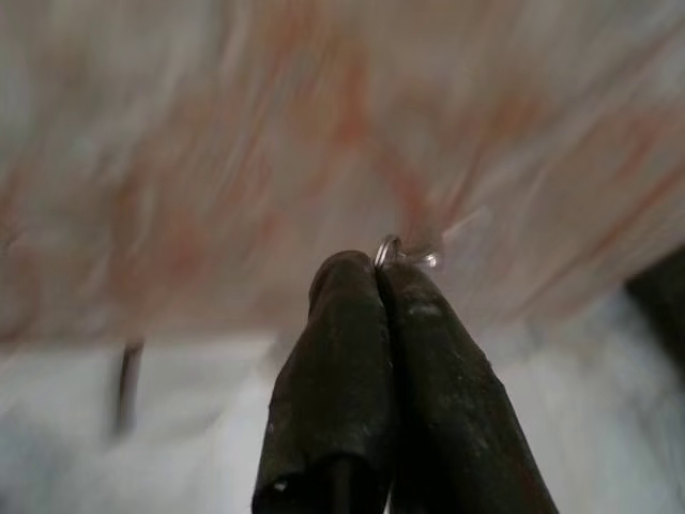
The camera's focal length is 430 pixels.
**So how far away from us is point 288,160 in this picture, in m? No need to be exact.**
~0.29 meters

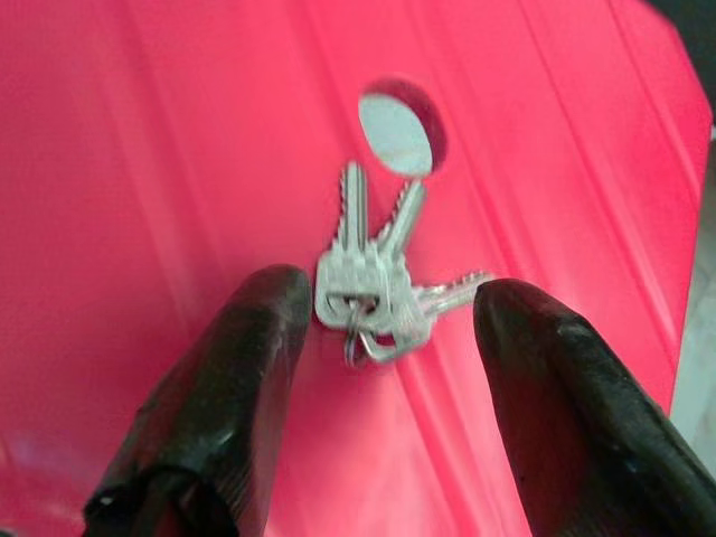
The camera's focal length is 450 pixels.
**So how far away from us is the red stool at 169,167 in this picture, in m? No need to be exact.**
~0.11 meters

